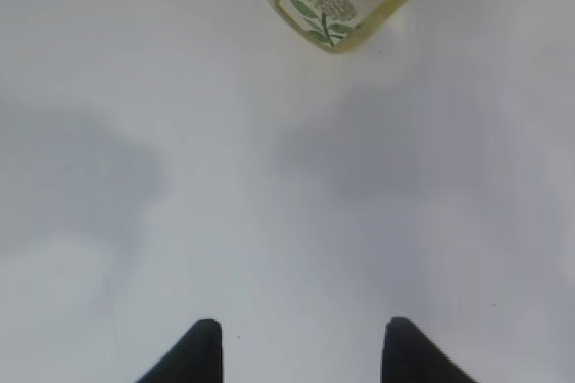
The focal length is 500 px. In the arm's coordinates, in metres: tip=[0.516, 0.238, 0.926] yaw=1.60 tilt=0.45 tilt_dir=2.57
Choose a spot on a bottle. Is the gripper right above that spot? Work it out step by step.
Bottle: pixel (336, 19)
Going straight down, the gripper lands at: (228, 283)
Gap right in the picture ≈ 0.042 m
Gap up in the picture ≈ 0.120 m
Picture right, in the arm's axes = (cos(yaw), sin(yaw)) = (cos(1.60), sin(1.60)) = (-0.029, 1.000)
Picture up, in the arm's axes = (-sin(yaw), cos(yaw)) = (-1.000, -0.029)
Move = gap right * picture right + gap up * picture up = 0.042 * (-0.029, 1.000) + 0.120 * (-1.000, -0.029) = (-0.121, 0.039) m
Target = tip + move = (0.516, 0.238) + (-0.121, 0.039) = (0.395, 0.277) m
Distance to move = sqrt((-0.121)^2 + 0.039^2) = 0.127 m
Lined up (within 0.02 m)? 0.127 >= 0.02, so no
